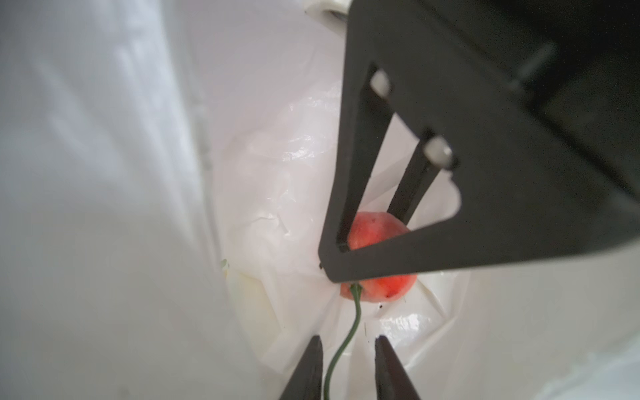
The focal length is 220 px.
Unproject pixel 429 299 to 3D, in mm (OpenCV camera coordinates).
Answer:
(66, 59, 172)

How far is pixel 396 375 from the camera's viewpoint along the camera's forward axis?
6.8 cm

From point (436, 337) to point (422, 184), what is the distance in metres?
0.111

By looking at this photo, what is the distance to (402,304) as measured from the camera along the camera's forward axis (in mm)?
175

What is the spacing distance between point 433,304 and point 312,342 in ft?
0.377

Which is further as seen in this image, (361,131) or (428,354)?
(428,354)

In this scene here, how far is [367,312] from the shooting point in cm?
18.0

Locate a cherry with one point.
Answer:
[381,283]

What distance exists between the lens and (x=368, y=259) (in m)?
0.082

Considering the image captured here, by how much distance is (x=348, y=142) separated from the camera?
75 mm

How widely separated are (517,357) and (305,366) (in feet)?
0.473

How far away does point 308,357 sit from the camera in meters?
0.077

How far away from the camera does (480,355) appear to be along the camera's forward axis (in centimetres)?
14.7

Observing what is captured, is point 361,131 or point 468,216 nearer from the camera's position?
point 468,216

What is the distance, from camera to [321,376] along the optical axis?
0.265ft

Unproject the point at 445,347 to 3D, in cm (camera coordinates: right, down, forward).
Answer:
(7.1, 8.5, 15.6)

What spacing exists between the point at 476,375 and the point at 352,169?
5.97 inches
